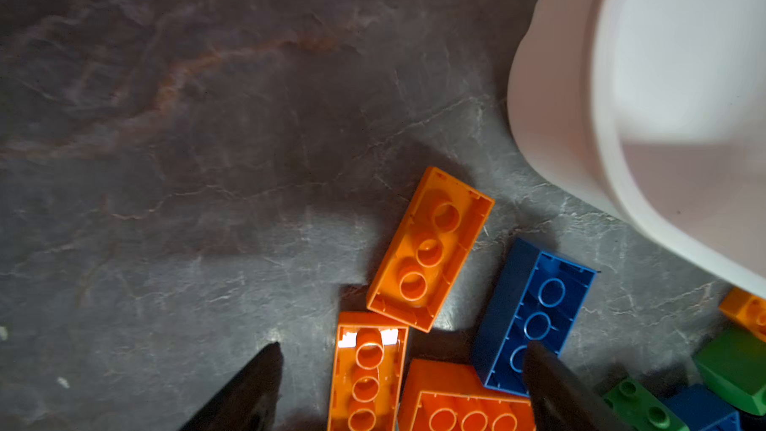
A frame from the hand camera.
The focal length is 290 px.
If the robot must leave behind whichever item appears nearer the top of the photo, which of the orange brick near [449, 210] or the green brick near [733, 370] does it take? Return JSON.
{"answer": "the green brick"}
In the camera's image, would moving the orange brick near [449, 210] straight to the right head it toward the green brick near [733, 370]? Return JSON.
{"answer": "yes"}
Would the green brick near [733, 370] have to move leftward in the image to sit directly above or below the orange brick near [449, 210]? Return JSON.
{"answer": "yes"}
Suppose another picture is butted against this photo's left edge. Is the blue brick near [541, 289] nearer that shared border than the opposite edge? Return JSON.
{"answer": "no"}
